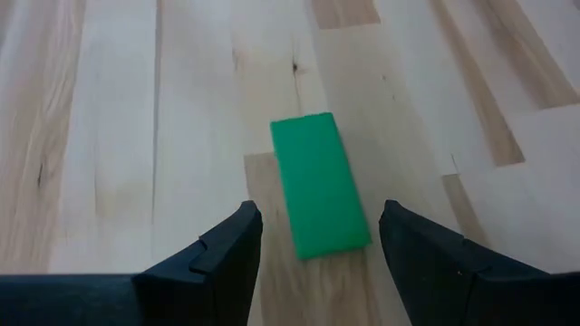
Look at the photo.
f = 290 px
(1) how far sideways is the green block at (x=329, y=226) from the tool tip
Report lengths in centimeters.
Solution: 0.4 right
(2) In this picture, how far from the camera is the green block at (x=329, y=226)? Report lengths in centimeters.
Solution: 11.5
